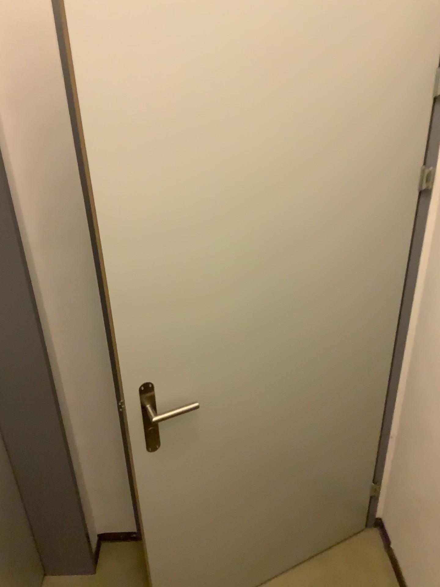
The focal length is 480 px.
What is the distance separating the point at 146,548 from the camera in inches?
58.1

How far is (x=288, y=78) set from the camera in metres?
1.07

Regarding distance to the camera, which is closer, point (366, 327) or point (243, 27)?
point (243, 27)

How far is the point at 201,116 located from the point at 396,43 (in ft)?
1.77

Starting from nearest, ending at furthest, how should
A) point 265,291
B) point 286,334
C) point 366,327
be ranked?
point 265,291 → point 286,334 → point 366,327

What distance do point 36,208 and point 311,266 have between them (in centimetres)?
78

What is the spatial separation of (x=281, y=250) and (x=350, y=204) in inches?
9.2

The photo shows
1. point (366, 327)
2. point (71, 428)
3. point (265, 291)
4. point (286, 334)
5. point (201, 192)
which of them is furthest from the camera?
point (71, 428)

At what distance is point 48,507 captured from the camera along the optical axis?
172 centimetres

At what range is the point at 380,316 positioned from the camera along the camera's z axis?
61.1 inches

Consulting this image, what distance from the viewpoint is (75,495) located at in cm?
171

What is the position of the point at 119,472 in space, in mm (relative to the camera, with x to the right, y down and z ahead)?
(-384, 711, 1860)

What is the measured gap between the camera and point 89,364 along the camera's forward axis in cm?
164

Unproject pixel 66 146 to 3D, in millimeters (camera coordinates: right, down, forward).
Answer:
(-416, -382, 1319)

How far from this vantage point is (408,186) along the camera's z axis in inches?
54.0

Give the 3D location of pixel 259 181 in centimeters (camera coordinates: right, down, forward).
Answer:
(9, -25, 114)

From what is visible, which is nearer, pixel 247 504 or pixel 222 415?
pixel 222 415

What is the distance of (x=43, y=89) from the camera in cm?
124

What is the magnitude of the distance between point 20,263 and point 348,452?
1294mm

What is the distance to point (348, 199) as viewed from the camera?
1.29m

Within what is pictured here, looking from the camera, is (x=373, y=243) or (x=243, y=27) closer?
(x=243, y=27)

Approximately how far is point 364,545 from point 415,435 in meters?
0.65

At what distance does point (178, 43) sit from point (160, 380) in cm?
79
